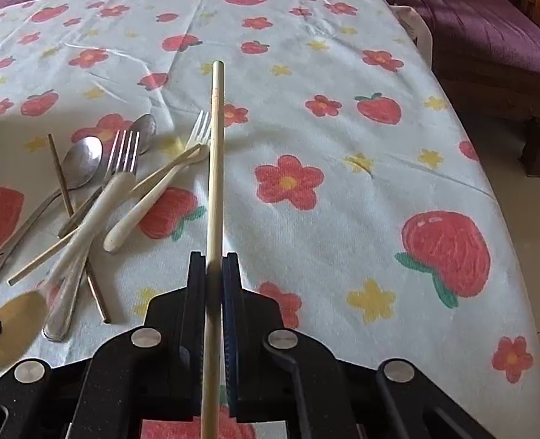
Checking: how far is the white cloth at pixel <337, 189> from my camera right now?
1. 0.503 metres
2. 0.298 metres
2.
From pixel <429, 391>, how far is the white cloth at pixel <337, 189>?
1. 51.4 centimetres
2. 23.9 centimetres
2.
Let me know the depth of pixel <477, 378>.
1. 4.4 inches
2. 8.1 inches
2.
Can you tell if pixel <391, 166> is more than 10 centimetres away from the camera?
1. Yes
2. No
1.
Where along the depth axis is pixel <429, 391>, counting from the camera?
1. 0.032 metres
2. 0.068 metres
2.
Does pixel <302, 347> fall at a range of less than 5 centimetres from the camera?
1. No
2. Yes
1.
